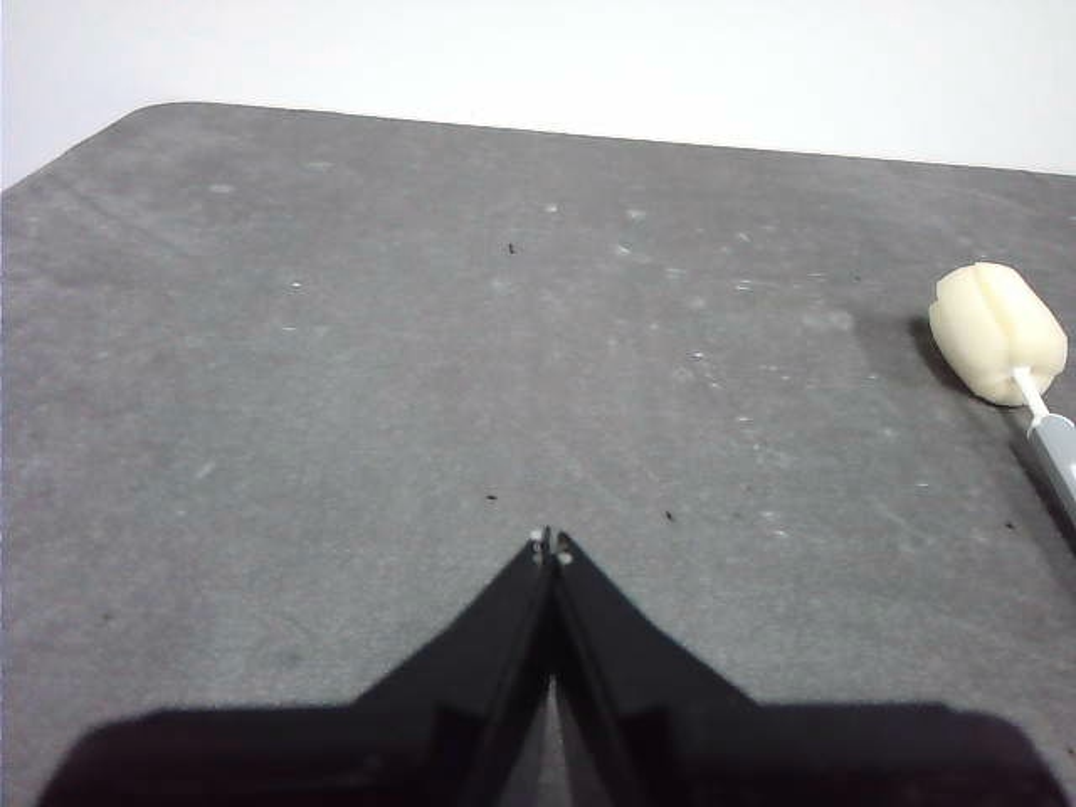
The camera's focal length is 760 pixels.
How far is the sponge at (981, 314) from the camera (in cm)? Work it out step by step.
Real span ≈ 7.9 cm
Endpoints: (947, 274), (1044, 390)
Apparent span = √((1044 - 947)² + (390 - 274)²) = 151 px
Distance = focal length · real span / apparent span = 760 · 7.9 / 151 = 39.8 cm
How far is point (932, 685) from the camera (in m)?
0.255
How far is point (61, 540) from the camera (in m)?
0.271
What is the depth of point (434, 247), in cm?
49.7
